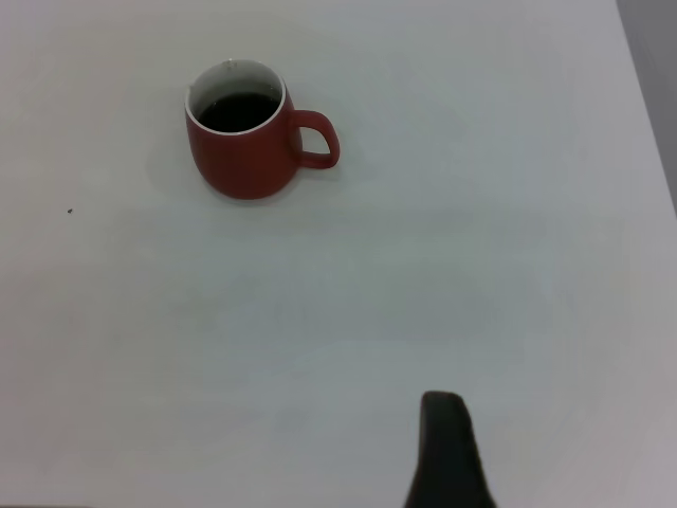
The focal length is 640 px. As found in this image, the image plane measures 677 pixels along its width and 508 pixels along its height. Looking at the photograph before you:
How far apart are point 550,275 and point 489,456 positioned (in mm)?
163

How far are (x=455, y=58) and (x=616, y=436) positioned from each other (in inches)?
15.30

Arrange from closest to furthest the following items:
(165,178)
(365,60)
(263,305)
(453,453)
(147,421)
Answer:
(453,453) → (147,421) → (263,305) → (165,178) → (365,60)

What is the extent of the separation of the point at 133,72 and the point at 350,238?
0.926 ft

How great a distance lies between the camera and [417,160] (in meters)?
0.593

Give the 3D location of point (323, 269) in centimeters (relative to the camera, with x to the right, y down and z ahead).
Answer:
(-0.8, 0.8, 53.6)

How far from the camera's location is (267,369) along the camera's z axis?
0.494 metres

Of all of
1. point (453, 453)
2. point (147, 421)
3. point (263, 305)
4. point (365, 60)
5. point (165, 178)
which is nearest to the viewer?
point (453, 453)

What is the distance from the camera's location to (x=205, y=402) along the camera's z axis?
481 millimetres

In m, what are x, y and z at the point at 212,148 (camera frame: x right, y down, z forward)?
(-0.096, -0.088, 0.511)

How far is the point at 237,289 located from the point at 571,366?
27.0 cm

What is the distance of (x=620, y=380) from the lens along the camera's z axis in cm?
49.6

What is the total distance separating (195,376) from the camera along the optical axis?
49.1 centimetres

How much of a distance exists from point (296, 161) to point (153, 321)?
183 mm

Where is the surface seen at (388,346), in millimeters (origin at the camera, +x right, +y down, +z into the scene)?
(44, 68, 505)

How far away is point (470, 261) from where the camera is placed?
543 mm

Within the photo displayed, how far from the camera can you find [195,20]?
67.5 centimetres

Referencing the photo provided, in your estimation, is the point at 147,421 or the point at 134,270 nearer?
the point at 147,421

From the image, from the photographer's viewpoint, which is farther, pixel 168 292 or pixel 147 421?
pixel 168 292

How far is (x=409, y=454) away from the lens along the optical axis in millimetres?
465

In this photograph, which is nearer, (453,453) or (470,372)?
(453,453)

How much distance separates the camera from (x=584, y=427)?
1.568 ft

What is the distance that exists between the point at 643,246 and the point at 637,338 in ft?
0.289
